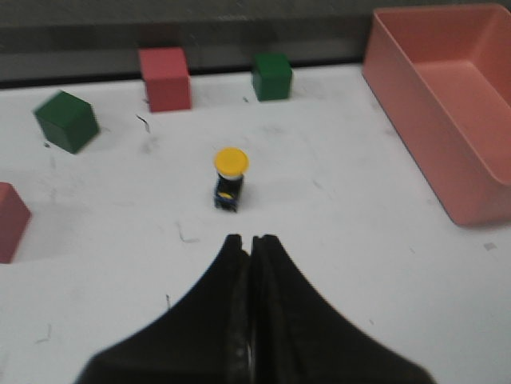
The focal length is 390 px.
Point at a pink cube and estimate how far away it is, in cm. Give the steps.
Position in the image: (164, 67)
Edge pixels: (161, 48), (170, 110)
Size in the image = √((170 − 161)² + (110 − 48)²) = 63 px
True size ≈ 8.4 cm
Depth = focal length × true size / size in the image = 390 × 8.4 / 63 = 52.0 cm
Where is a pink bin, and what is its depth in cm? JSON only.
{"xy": [437, 64], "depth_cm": 68.7}
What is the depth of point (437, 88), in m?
0.650
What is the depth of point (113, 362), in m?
0.057
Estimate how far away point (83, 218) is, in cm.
44.8
